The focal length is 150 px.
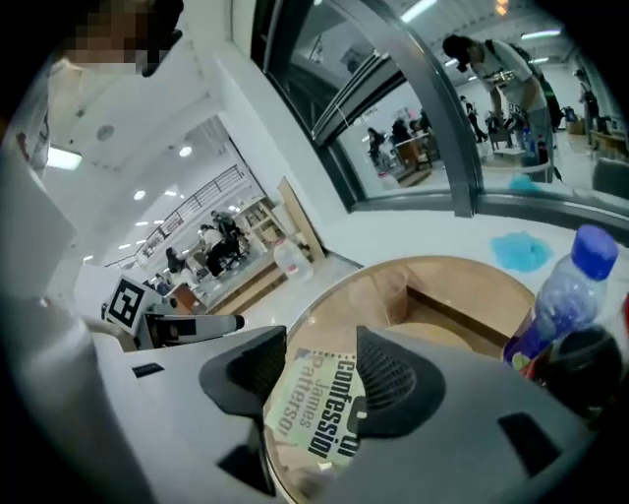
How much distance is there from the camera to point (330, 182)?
122.7cm

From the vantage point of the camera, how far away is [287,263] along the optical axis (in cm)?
151.2

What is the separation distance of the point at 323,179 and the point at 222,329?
128.6cm

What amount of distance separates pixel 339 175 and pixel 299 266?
96.4 centimetres

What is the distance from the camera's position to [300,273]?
5.139ft

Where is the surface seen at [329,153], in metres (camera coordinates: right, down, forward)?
(0.112, -0.864, 1.141)

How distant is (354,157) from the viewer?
47.93 inches

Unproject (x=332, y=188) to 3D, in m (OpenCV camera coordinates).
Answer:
(0.140, -0.570, 1.247)

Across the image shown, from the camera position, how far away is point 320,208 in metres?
1.261

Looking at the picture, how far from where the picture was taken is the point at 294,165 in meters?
1.095

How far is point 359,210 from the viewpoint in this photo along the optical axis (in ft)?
4.145

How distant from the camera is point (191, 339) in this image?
0.134 metres

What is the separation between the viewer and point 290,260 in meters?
1.504

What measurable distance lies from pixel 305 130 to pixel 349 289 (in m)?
1.276

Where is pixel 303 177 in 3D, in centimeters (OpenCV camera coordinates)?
(-11.2, -62.0, 114.3)
